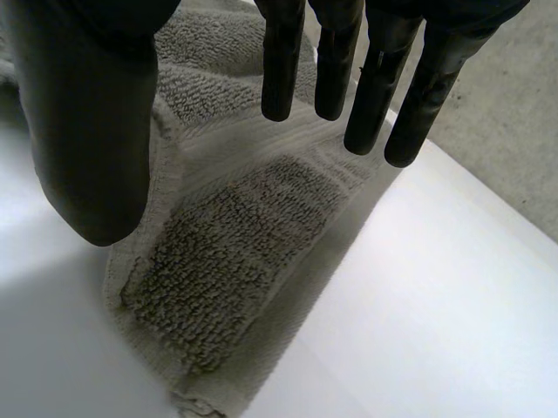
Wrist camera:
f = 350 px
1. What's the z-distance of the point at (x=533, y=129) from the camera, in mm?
approximately 512 millimeters
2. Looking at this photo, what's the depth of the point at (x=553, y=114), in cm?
approximately 49 centimeters
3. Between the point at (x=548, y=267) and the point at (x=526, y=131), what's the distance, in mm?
approximately 222 millimeters
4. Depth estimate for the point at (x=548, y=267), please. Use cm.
approximately 41 centimeters
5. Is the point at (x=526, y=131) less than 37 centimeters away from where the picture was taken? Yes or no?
no
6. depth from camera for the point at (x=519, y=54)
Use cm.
approximately 49 centimeters
